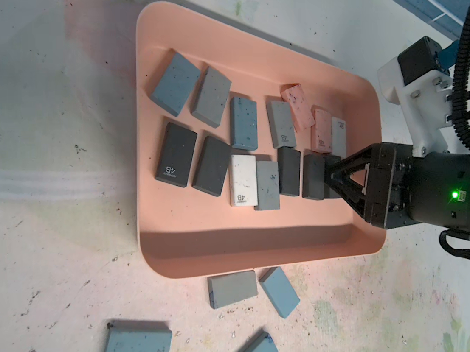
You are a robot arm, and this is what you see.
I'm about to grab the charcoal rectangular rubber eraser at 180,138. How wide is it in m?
About 0.026 m.

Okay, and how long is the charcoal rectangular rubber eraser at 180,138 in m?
About 0.045 m.

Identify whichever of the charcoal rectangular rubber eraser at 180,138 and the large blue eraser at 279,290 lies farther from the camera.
The large blue eraser.

